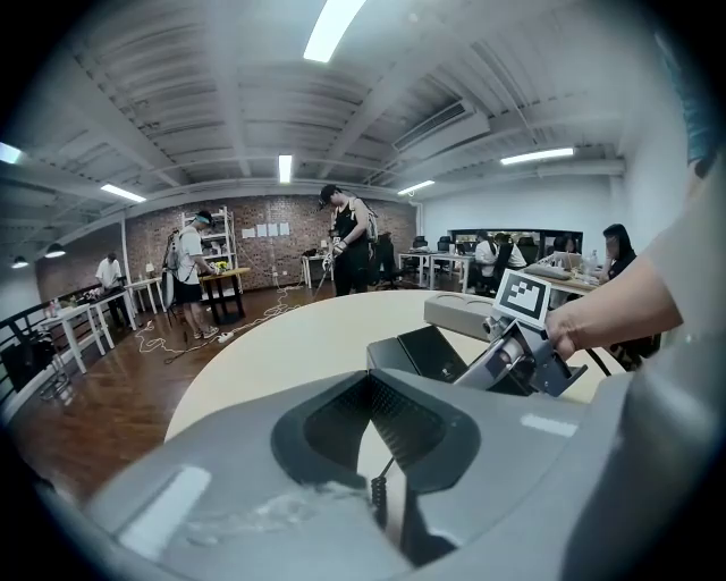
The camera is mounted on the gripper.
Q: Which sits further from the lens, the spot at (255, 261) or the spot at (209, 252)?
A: spot at (255, 261)
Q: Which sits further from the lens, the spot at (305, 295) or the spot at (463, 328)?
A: spot at (305, 295)
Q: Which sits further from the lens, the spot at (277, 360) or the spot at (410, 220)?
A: spot at (410, 220)
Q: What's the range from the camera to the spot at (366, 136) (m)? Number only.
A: 2.48
